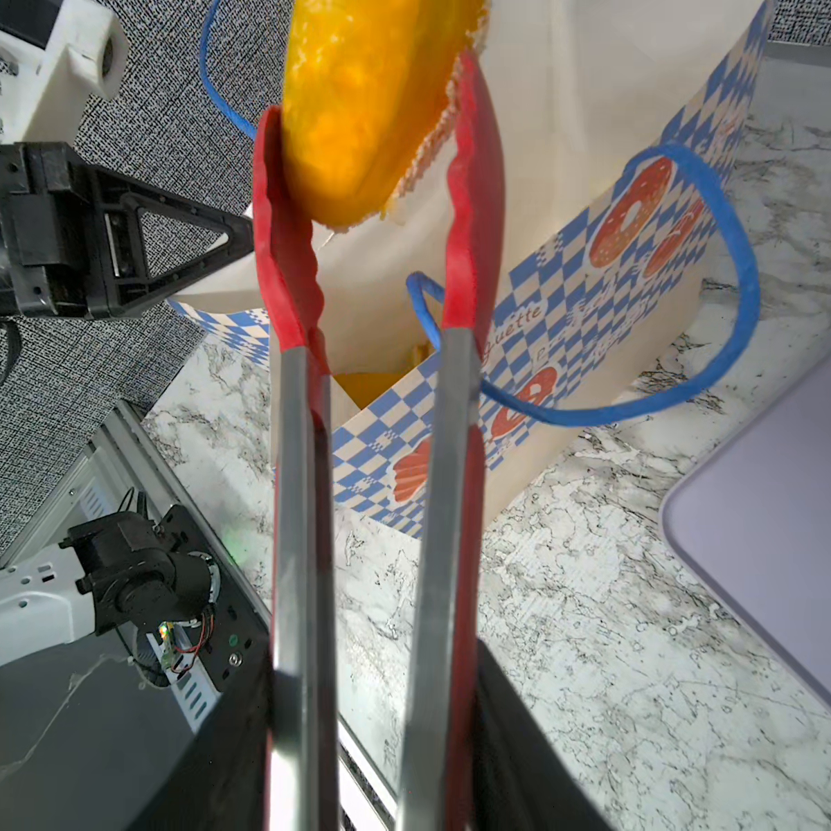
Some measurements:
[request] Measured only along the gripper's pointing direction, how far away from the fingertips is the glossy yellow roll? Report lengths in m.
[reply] 0.06 m
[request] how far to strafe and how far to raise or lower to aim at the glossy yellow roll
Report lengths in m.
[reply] left by 0.00 m, up by 0.11 m
